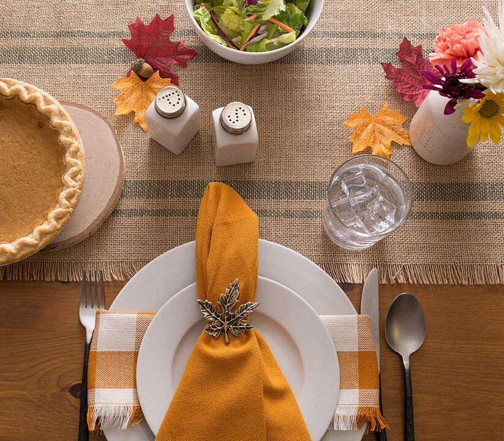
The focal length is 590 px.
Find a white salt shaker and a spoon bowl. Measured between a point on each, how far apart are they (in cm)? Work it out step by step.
White salt shaker: at (173, 119), depth: about 60.4 cm
Spoon bowl: at (405, 325), depth: about 62.6 cm
Gap across the image: about 32.3 cm
Depth gap = 62.6 - 60.4 = 2.2 cm
Distance = sqrt(gap across the image^2 + depth gap^2) = sqrt(32.3^2 + 2.2^2) = 32.4 cm
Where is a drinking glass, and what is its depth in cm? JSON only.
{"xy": [366, 201], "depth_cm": 63.8}
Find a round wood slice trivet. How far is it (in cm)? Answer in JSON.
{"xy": [95, 176], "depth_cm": 64.4}
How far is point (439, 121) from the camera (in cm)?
61.0
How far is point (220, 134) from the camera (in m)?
0.604
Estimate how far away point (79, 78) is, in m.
0.680
